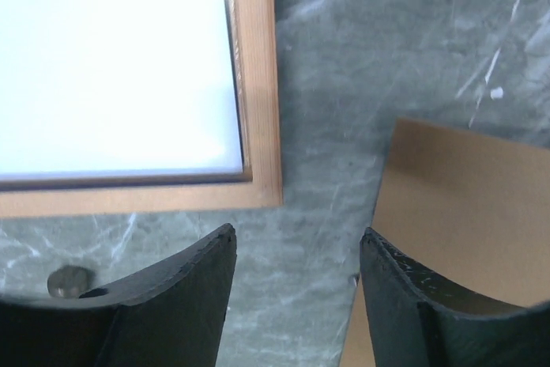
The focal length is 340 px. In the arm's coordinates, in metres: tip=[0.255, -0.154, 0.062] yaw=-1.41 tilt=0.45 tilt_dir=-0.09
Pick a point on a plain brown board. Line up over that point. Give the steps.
Plain brown board: pixel (518, 217)
Where the gripper would land: (290, 181)
Offset right in the picture ≈ 0.110 m
Offset up in the picture ≈ -0.003 m
Picture right, in the arm's axes = (cos(yaw), sin(yaw)) = (cos(-1.41), sin(-1.41)) = (0.160, -0.987)
Picture up, in the arm's axes = (-sin(yaw), cos(yaw)) = (0.987, 0.160)
Move = offset right × picture right + offset up × picture up = 0.110 × (0.160, -0.987) + (-0.003) × (0.987, 0.160) = (0.015, -0.109) m
New position = tip + move = (0.255, -0.154) + (0.015, -0.109) = (0.270, -0.263) m
Length of the move = √(0.015² + (-0.109)²) = 0.110 m
Lined up to begin with (within 0.02 m)? 0.110 ≥ 0.02, so no
